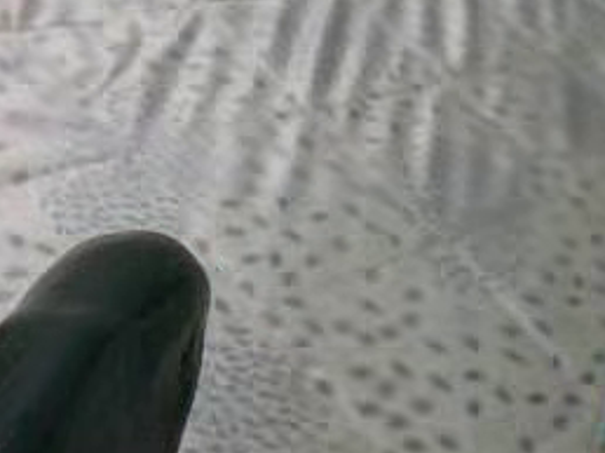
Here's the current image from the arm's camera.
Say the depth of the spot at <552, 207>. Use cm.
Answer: Approximately 48.7 centimetres
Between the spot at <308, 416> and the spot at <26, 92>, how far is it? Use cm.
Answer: Approximately 20.5 centimetres
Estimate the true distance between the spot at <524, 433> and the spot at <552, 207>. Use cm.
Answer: Approximately 15.2 centimetres
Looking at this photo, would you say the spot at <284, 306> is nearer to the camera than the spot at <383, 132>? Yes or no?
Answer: Yes
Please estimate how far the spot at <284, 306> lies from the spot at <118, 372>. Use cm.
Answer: Approximately 31.6 centimetres
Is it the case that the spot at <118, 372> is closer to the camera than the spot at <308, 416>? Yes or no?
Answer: Yes
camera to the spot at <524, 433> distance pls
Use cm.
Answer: Approximately 37.4 centimetres
